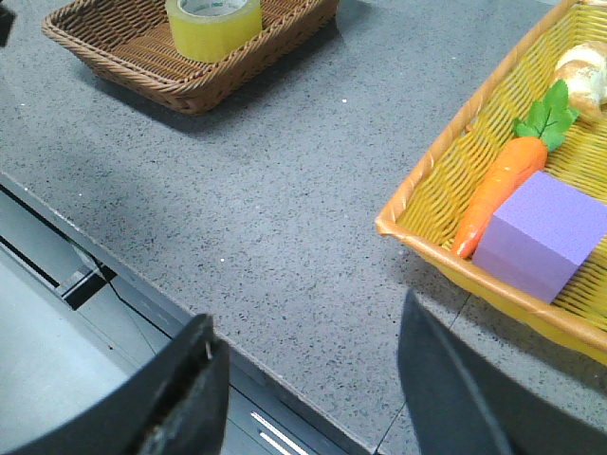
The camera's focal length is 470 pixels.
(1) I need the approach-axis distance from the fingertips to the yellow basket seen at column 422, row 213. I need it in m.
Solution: 0.230 m
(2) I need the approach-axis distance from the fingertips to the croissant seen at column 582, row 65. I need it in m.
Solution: 0.365 m
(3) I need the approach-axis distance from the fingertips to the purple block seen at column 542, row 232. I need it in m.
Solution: 0.184 m
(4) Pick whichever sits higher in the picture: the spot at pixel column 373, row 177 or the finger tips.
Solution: The spot at pixel column 373, row 177
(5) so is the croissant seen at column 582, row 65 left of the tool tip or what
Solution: No
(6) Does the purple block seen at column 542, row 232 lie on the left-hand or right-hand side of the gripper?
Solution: Right
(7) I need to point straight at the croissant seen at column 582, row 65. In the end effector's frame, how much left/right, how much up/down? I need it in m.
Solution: 0.257 m right, then 0.048 m up
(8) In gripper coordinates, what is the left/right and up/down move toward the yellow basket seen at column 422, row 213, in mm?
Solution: 86 mm right, then 50 mm down
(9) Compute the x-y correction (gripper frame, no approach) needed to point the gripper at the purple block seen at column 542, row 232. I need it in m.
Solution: 0.152 m right, then 0.045 m down
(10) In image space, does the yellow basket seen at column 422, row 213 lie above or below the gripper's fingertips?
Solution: Above
